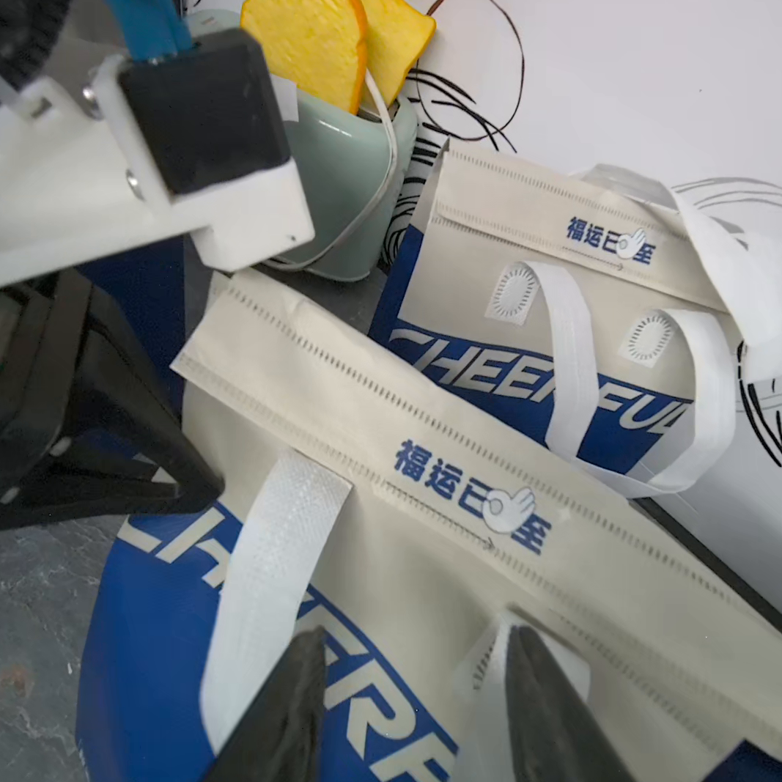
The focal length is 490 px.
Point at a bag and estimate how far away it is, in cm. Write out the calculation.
Pixel: (588, 388)
Edges: (411, 224), (734, 385)
Size in pixels = √((734 − 411)² + (385 − 224)²) = 361 px
Real size ≈ 17.9 cm
Depth = focal length × real size ÷ size in pixels = 490 × 17.9 ÷ 361 = 24.3 cm
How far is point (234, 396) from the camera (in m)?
0.149
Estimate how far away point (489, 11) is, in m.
0.426
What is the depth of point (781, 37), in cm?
32.0
